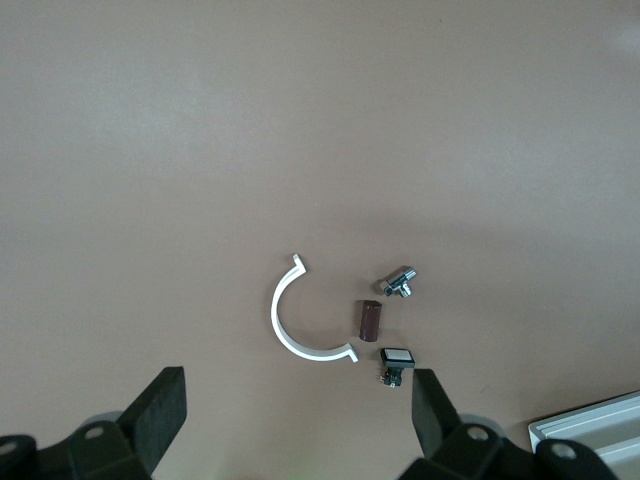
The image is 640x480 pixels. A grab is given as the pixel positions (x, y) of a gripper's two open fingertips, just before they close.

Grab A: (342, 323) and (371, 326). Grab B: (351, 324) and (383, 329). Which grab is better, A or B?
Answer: B

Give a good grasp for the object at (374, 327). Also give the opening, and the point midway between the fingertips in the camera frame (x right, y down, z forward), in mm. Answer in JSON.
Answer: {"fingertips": [[354, 318], [383, 321]], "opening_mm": 48, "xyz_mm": [75, 123, 632]}

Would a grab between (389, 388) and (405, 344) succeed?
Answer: Yes

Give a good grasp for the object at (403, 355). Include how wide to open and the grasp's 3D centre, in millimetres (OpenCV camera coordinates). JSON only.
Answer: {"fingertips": [[393, 388], [397, 344]], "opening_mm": 83, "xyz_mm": [121, 206, 651]}

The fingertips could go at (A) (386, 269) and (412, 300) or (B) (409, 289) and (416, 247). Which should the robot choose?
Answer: A

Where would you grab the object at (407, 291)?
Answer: [[391, 270], [409, 298]]

